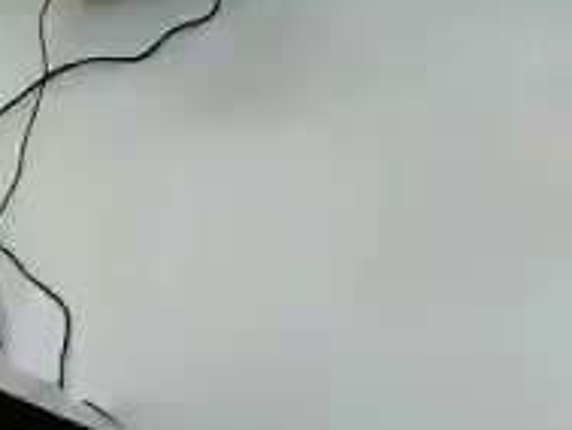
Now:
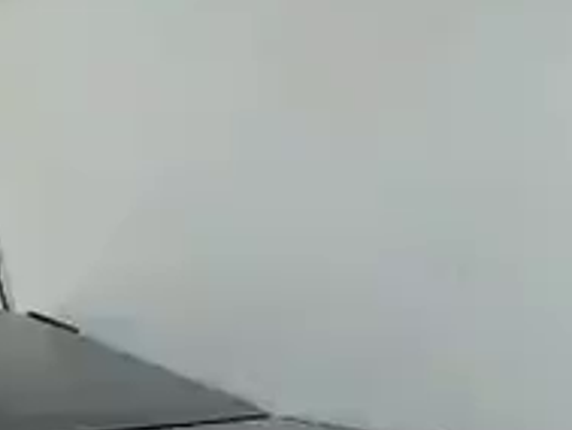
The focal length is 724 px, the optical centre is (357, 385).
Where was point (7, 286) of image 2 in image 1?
[68, 372]
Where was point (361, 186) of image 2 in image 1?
[409, 358]
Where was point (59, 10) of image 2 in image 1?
[183, 166]
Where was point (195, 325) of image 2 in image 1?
out of view
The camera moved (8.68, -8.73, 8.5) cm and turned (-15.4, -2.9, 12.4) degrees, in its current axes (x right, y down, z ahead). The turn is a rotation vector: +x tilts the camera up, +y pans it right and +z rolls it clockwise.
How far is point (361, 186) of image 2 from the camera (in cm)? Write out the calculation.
In image 1: (409, 358)
Lens distortion: small
Corrected for the turn = (409, 358) rotated by (15.4, 2.9, -12.4) degrees = (420, 142)
Shift in x = 420 - 361 = 59 px
Pixels from centre = 420 - 357 = 63 px
Depth = (focal length × move right - pixels from centre × move ahead) / shift = (724 × 8.68 - 63 × 8.5) / 59 = (6284.32 - 535.5) / 59 = 5748.82 / 59 = 97.4 cm
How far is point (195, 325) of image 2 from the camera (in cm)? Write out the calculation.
In image 1: out of view, so can't triangulate
Depth by eye ≈ 102.5 cm
